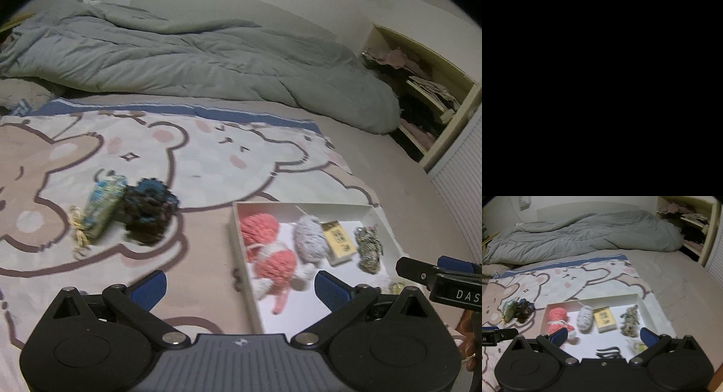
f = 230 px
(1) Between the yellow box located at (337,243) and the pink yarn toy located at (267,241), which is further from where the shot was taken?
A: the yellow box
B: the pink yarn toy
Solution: A: the yellow box
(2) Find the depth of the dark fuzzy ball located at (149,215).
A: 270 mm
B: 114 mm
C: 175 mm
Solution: A: 270 mm
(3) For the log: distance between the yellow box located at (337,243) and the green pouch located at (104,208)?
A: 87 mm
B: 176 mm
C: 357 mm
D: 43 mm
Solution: C: 357 mm
